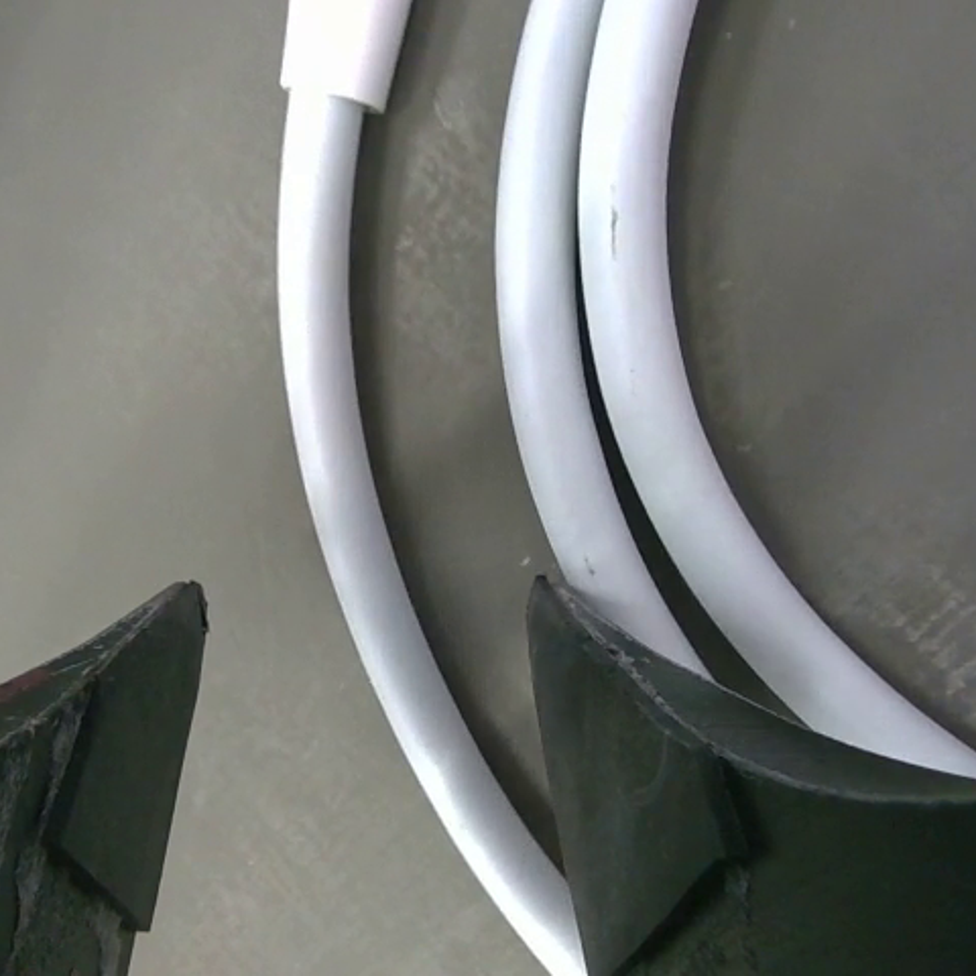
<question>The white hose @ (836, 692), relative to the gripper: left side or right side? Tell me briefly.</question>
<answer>Confirmed: right.</answer>
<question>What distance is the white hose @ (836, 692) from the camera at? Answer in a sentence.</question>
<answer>That's 0.126 m.</answer>
